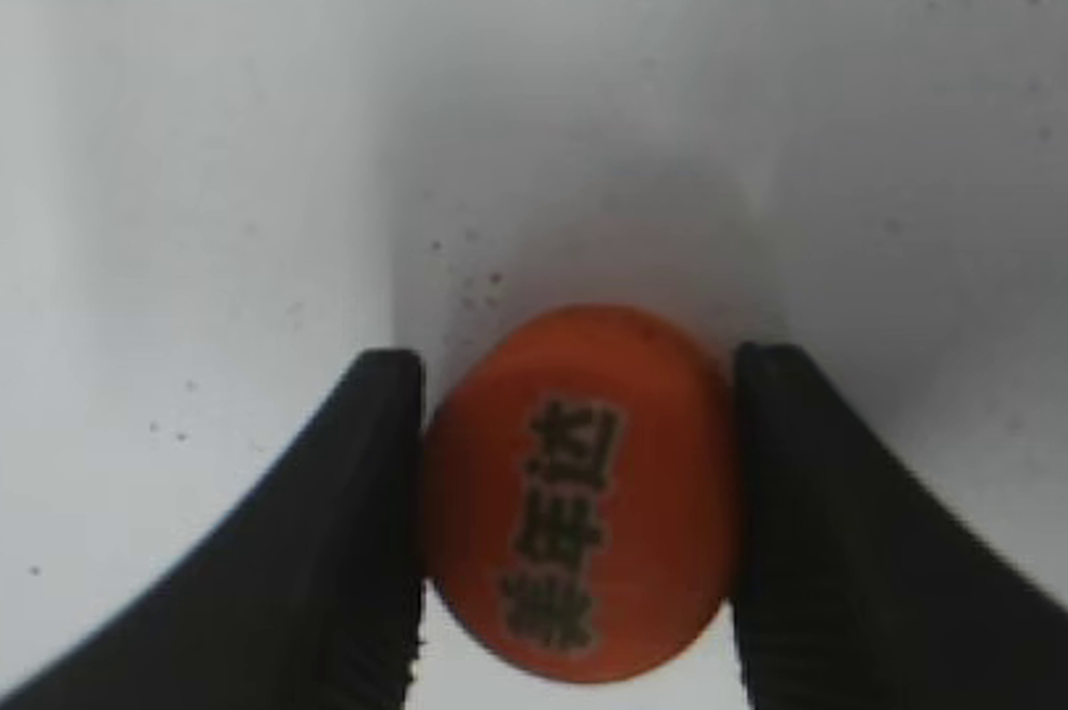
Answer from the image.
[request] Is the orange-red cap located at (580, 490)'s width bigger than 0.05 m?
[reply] No
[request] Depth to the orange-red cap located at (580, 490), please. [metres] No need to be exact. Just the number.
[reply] 0.11
